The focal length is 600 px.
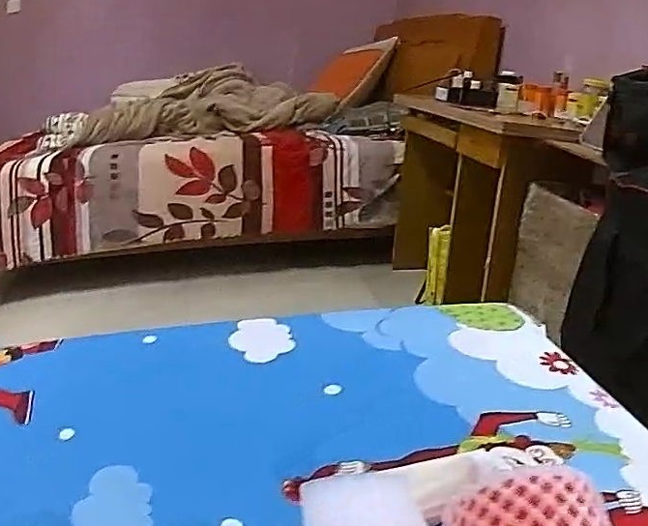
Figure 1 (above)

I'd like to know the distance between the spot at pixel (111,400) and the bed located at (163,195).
~185 centimeters

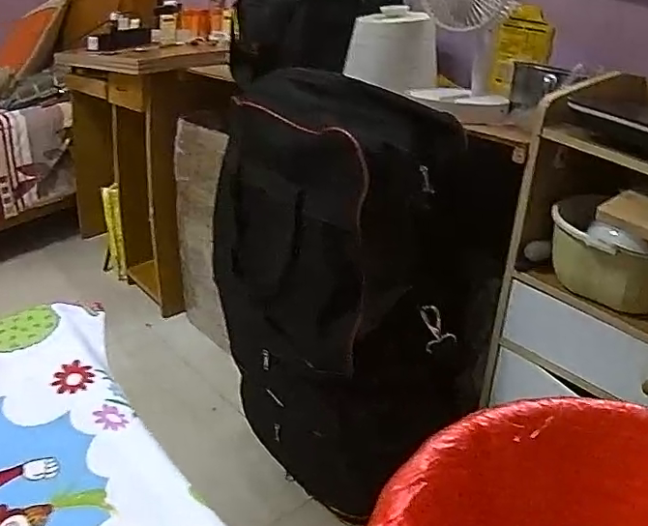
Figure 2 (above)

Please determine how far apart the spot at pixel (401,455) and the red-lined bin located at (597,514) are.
~60 centimeters

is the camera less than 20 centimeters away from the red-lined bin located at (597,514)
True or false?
false

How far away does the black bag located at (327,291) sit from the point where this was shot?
~83 centimeters

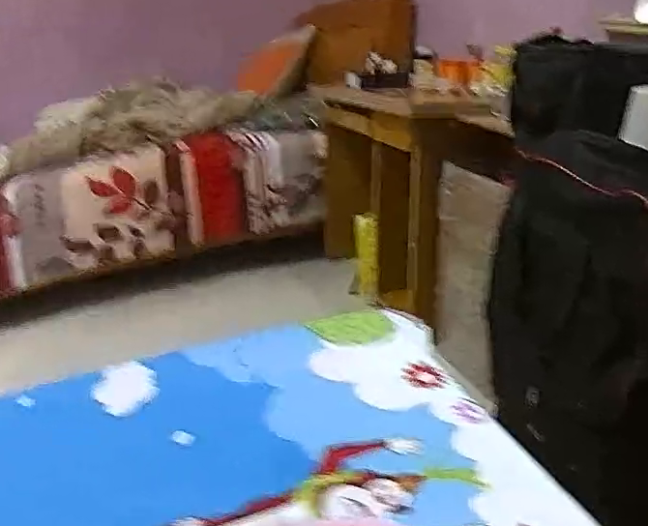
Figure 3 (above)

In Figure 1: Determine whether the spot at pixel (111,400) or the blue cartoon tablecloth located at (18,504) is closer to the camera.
the blue cartoon tablecloth located at (18,504)

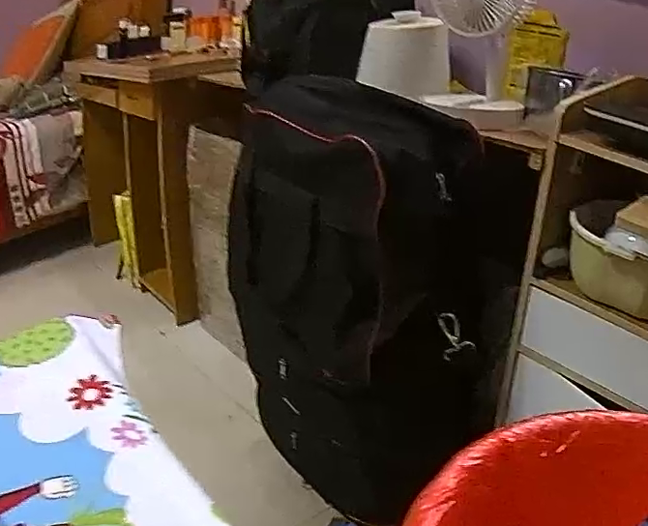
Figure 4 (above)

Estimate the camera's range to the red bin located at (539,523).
~31 centimeters

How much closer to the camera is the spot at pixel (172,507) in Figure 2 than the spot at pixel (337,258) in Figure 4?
51 centimeters

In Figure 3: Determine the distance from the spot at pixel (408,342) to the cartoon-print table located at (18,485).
~37 centimeters

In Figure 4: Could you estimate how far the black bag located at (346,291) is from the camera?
~82 centimeters

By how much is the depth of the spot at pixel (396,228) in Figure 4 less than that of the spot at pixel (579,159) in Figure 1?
79 centimeters

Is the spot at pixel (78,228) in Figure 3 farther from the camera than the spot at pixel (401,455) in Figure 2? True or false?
true

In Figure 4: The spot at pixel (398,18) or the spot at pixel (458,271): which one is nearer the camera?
the spot at pixel (458,271)

